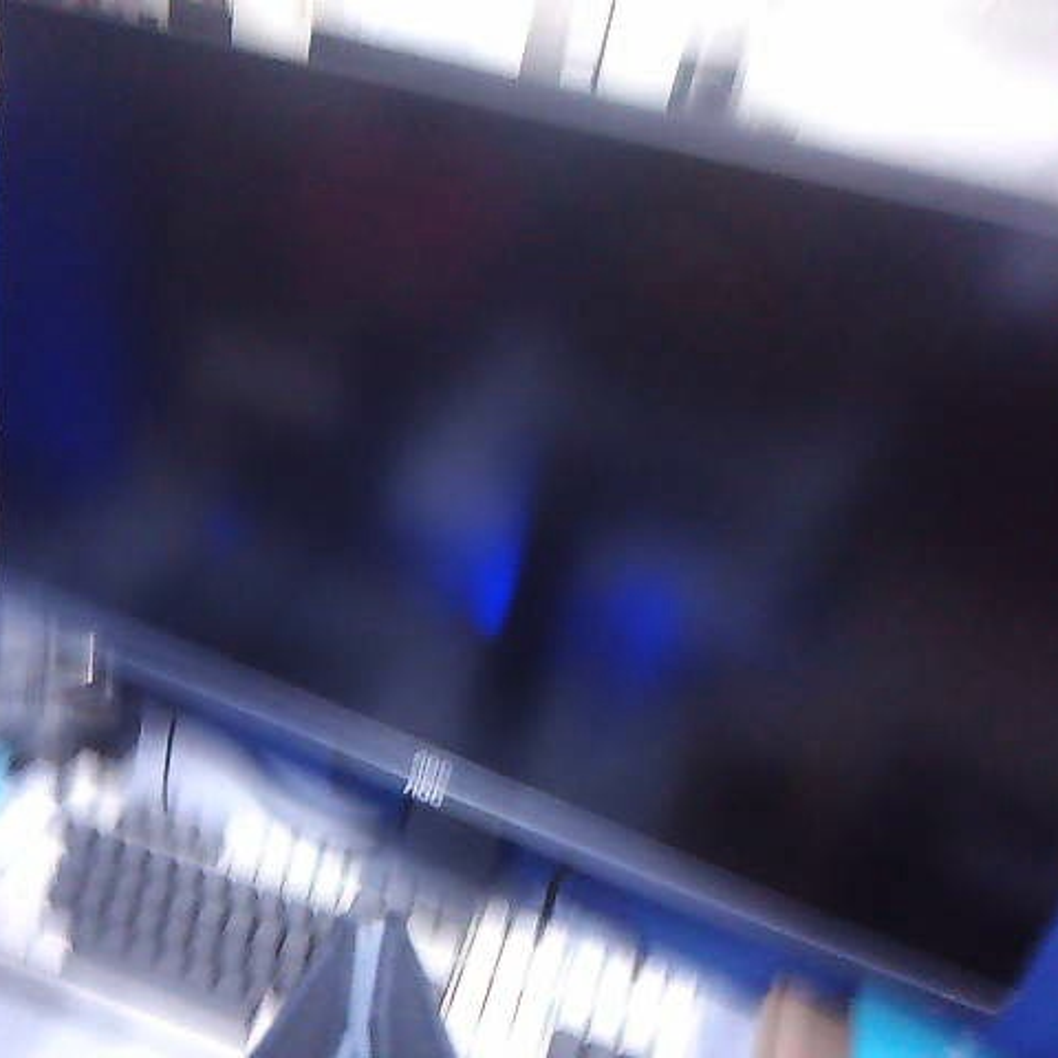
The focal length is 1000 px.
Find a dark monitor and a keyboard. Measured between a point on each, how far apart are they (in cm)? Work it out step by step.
Dark monitor: pixel (538, 488), depth ≈ 48.2 cm
Keyboard: pixel (188, 893), depth ≈ 62.6 cm
Offset across the image ≈ 32.3 cm
Depth offset = 62.6 − 48.2 = 14.4 cm
Distance = √(offset across the image² + depth offset²) = √(32.3² + 14.4²) = 35.4 cm
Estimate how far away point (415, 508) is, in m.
0.51
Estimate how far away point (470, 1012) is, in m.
0.59
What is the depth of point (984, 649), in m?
0.43
